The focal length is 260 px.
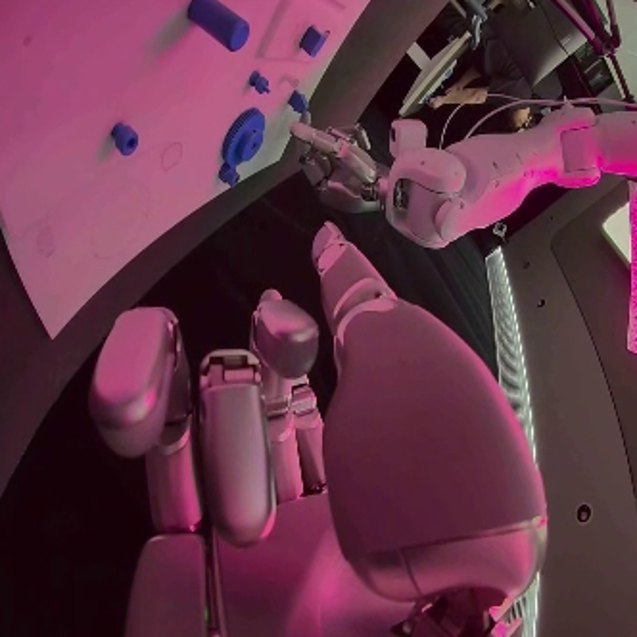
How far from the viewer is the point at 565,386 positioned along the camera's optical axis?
1.071 meters

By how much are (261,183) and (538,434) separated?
1.665 meters

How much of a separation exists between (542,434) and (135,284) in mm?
1778

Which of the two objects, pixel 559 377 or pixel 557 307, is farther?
pixel 557 307

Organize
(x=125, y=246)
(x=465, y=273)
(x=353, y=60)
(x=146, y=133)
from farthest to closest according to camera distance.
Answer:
1. (x=465, y=273)
2. (x=353, y=60)
3. (x=125, y=246)
4. (x=146, y=133)

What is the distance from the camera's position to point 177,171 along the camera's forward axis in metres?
0.215

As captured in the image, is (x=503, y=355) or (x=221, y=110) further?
(x=503, y=355)

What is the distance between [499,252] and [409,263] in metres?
1.800

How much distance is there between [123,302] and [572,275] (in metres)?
2.514

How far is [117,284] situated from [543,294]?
96.72 inches

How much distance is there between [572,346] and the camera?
3.771 feet

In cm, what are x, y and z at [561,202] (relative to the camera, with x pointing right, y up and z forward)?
(261.3, 109.5, 193.5)

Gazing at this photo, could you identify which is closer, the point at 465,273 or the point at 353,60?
the point at 353,60

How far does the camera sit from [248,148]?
0.888 ft

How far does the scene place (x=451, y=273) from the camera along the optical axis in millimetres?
1810

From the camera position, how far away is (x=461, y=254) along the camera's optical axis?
84.72 inches

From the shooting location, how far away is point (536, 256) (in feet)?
6.245

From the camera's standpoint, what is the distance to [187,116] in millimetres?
176

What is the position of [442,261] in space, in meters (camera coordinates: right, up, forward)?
(0.921, 0.353, 1.779)

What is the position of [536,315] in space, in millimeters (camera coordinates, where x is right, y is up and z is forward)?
(1690, 48, 1560)

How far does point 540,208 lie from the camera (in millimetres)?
2154

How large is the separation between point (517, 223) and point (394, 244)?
6.830ft

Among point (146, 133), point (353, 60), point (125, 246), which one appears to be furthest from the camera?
point (353, 60)
